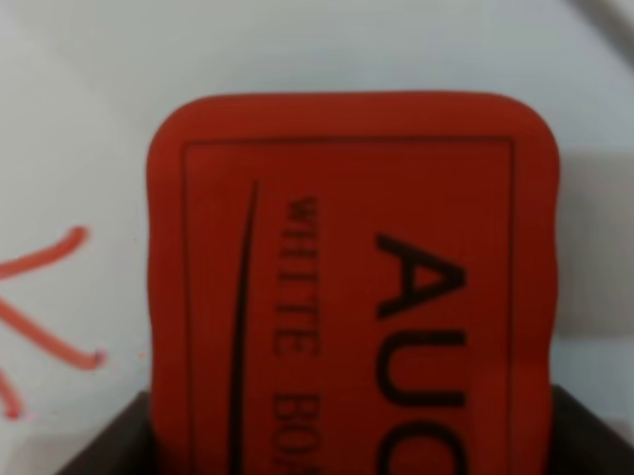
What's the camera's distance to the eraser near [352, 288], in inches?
3.6in
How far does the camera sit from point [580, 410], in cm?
10.2cm
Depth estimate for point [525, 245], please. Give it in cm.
9.1cm
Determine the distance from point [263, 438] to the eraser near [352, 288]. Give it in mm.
23mm
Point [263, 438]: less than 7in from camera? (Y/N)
Y
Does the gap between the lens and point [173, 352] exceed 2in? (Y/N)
Y
